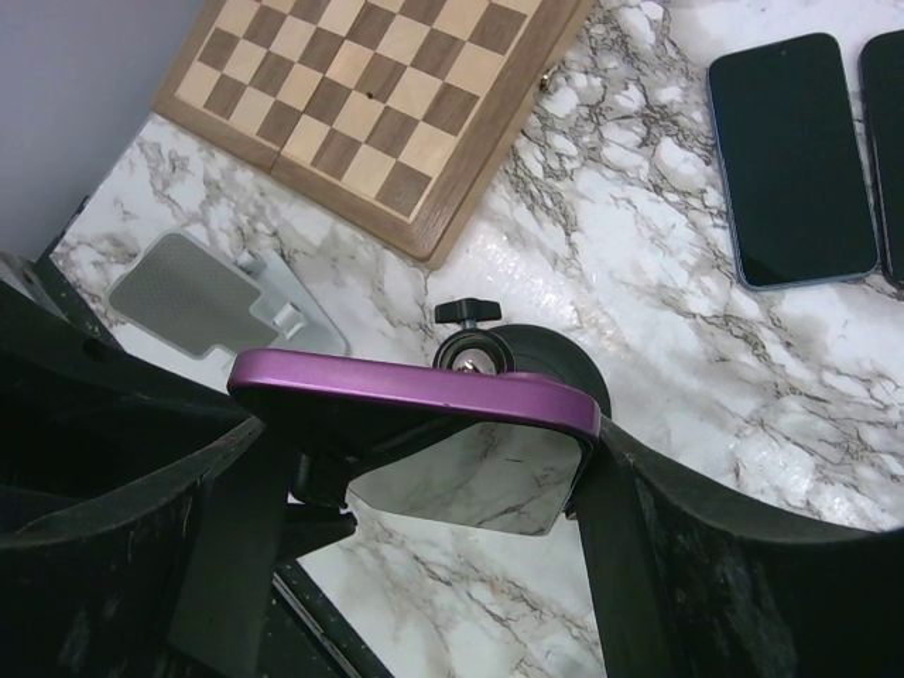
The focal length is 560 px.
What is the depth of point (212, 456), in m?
0.104
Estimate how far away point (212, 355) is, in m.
0.428
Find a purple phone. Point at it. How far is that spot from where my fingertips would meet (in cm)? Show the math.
Where the fingertips would meet: at (433, 415), depth ≈ 14.9 cm
Purple phone: at (478, 451), depth ≈ 12.7 cm
Forward = object depth − fingertip depth = 12.7 − 14.9 = -2.2 cm
Right of the fingertips ≈ 1.1 cm
Down from the fingertips ≈ 0.5 cm
Total distance = √(forward² + right² + down²) = √((-2.2)² + 1.1² + 0.5²) = 2.5 cm
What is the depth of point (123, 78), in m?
0.479
